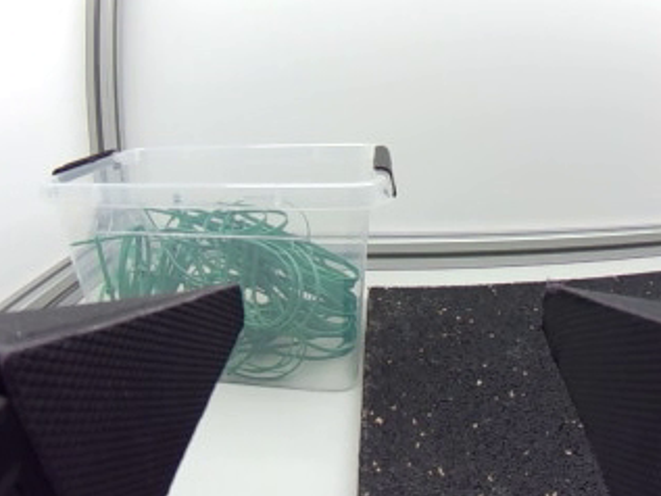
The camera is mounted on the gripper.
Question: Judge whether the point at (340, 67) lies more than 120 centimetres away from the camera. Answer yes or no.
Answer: No.

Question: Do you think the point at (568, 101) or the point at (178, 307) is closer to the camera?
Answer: The point at (178, 307).

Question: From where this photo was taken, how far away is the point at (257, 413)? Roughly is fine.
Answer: 35 centimetres.

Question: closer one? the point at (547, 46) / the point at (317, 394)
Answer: The point at (317, 394).

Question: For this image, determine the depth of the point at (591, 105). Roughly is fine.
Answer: 56 centimetres.

